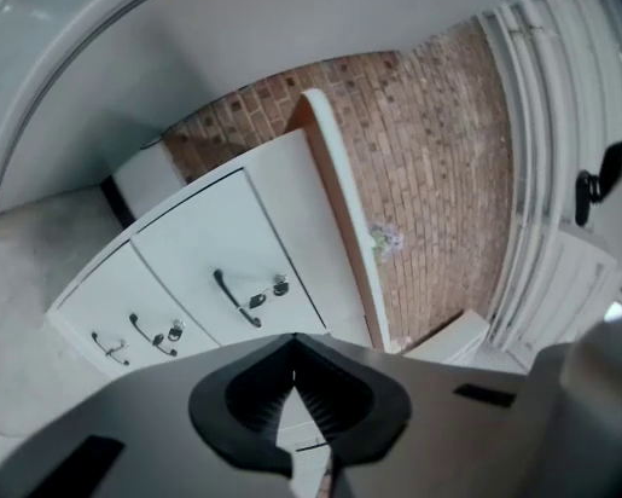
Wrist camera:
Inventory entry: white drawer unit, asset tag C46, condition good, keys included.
Taking the spot at pixel (x=182, y=198) as the reference, how far behind it is the spot at pixel (x=157, y=198) in depth? Approximately 408 millimeters.
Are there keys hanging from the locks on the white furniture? Yes, there are.
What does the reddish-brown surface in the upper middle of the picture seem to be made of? Brick.
Camera distance of the brick wall at (x=440, y=167)? It's roughly 852 millimeters from the lens.
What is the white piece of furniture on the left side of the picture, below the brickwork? It is a white cabinet with drawers.
Does the spot at pixel (x=222, y=289) appear closer to the camera than the spot at pixel (x=350, y=220) in this picture? Return a boolean. False
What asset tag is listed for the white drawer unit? The asset tag listed is C46.
